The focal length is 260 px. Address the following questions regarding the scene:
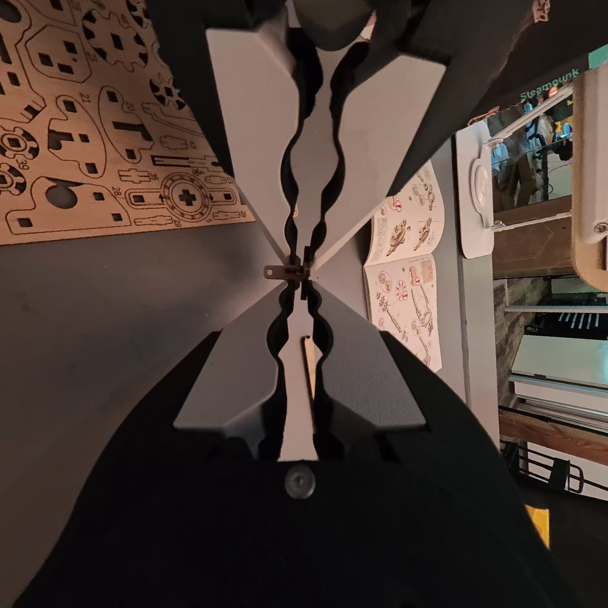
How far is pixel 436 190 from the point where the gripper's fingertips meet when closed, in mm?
236

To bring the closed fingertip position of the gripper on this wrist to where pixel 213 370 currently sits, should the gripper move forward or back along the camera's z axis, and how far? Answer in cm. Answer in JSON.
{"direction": "back", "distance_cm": 7.4}

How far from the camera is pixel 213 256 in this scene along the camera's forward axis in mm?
146

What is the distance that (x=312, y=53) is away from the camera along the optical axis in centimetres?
8.8

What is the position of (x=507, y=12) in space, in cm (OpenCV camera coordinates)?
(4.7, -6.7, 5.9)

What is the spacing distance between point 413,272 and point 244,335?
0.248 m

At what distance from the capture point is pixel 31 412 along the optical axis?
0.329 ft

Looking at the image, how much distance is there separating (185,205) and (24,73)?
6.8cm

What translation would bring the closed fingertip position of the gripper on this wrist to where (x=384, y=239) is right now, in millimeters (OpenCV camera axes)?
(75, -45, 79)

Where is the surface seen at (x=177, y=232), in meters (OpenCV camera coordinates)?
(-0.066, -0.037, 0.133)

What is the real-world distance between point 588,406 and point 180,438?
4.623 m

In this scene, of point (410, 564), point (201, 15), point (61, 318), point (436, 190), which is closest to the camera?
point (410, 564)

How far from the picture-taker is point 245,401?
70 millimetres

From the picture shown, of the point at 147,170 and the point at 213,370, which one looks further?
the point at 147,170

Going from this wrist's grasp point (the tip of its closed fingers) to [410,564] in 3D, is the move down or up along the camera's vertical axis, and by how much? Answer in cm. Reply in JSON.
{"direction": "down", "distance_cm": 5.4}

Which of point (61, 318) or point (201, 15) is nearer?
point (201, 15)

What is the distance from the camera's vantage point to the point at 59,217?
0.103 metres

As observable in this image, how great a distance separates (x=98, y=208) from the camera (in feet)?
0.366

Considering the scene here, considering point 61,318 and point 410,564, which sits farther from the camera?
point 61,318

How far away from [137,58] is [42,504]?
0.198 metres

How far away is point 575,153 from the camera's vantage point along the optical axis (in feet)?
0.929

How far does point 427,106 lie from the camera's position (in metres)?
0.075

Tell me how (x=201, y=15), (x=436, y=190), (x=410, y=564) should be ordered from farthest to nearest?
(x=436, y=190) > (x=201, y=15) > (x=410, y=564)

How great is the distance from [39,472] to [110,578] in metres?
0.102

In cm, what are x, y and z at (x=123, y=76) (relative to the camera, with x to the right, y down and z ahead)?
(-8.2, -10.4, 11.6)

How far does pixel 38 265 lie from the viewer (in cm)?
10.1

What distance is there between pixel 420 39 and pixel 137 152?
0.122m
